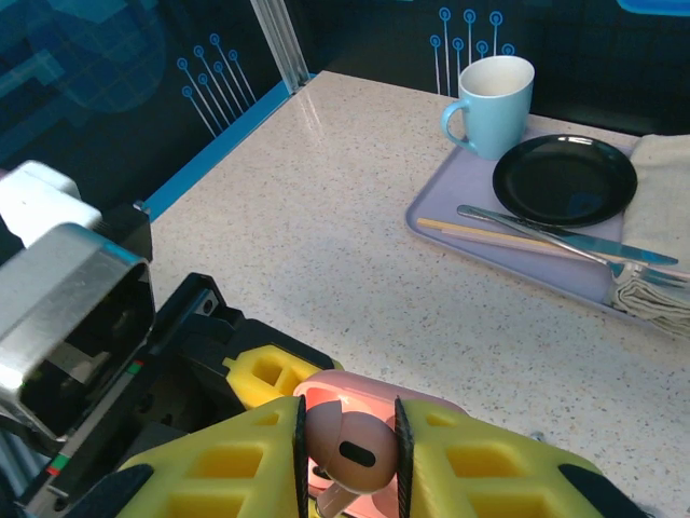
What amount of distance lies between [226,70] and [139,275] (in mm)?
743

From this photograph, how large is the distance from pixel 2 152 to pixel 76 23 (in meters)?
0.198

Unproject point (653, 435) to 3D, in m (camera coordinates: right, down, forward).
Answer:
(0.247, 0.138, 0.336)

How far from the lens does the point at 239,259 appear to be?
569 millimetres

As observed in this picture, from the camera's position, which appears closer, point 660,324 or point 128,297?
point 128,297

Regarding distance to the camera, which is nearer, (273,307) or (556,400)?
(556,400)

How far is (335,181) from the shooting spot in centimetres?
61.1

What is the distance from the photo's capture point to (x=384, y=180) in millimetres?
585

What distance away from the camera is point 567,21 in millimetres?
482

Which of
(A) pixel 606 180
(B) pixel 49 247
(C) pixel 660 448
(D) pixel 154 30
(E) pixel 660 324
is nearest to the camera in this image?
(B) pixel 49 247

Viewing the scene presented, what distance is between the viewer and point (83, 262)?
0.322 ft

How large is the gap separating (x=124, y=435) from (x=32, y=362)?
0.065m

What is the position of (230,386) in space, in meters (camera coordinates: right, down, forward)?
(-0.041, 0.044, 0.150)

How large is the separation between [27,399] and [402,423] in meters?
0.080

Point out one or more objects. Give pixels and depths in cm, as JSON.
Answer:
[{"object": "lilac tray", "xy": [453, 217], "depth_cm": 51.2}, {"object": "blue mug", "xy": [491, 103], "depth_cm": 47.1}]

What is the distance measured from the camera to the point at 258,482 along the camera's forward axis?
0.059 metres

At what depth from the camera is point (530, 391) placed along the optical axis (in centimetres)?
37.9

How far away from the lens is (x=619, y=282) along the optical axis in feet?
1.278
